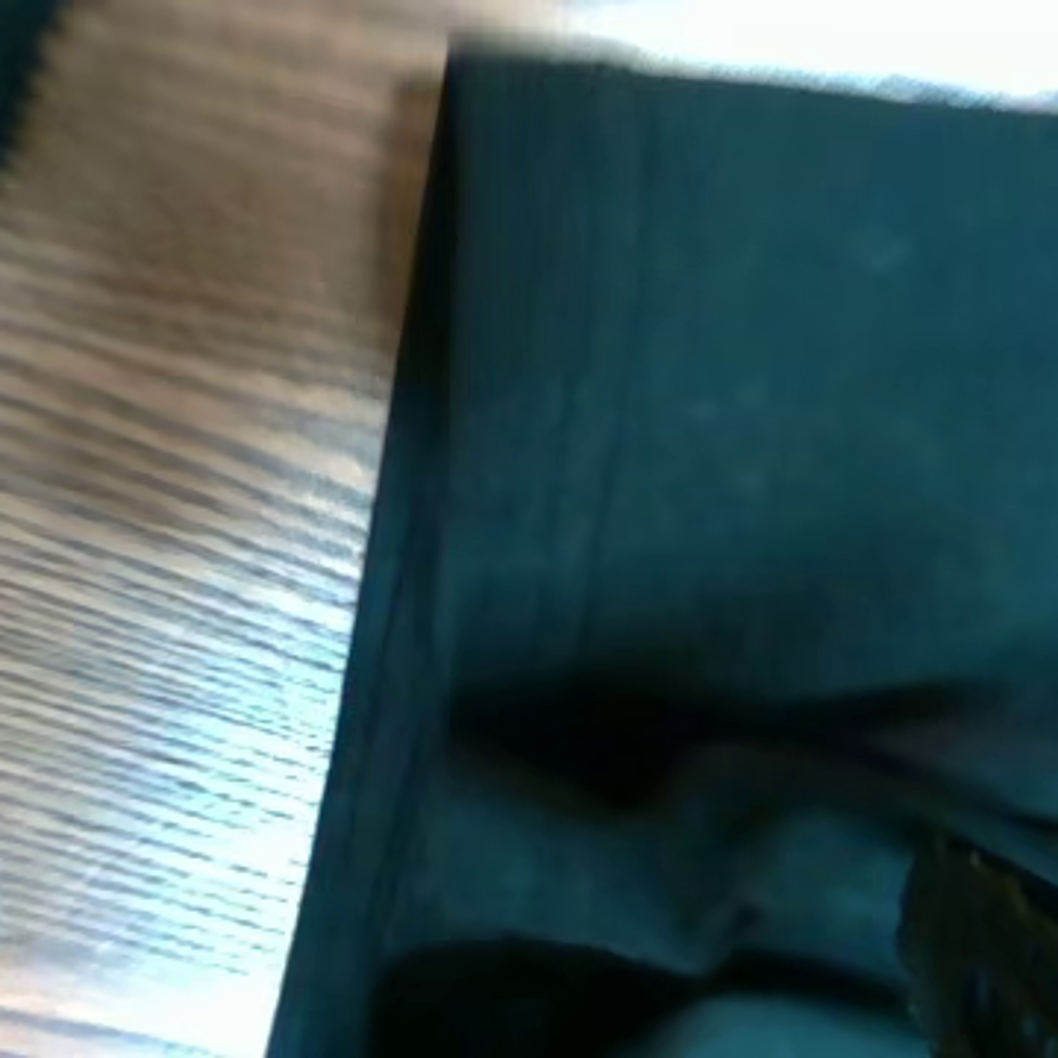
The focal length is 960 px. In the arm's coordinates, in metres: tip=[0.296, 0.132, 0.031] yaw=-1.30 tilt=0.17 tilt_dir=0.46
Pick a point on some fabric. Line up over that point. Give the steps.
Fabric: pixel (877, 556)
Going straight down, the gripper lands at: (454, 694)
Offset right in the image ≈ 0.056 m
Offset up in the image ≈ 0.022 m
Image right, in the arm's axes = (cos(yaw), sin(yaw)) = (cos(-1.30), sin(-1.30)) = (0.267, -0.964)
Image up, in the arm's axes = (-sin(yaw), cos(yaw)) = (0.964, 0.267)
Move = offset right * image right + offset up * image up = 0.056 * (0.267, -0.964) + 0.022 * (0.964, 0.267) = (0.036, -0.048) m
New position = tip + move = (0.296, 0.132) + (0.036, -0.048) = (0.332, 0.084) m
Length of the move = sqrt(0.036^2 + (-0.048)^2) = 0.060 m
Lined up before the move (within 0.02 m)? 0.060 >= 0.02, so no
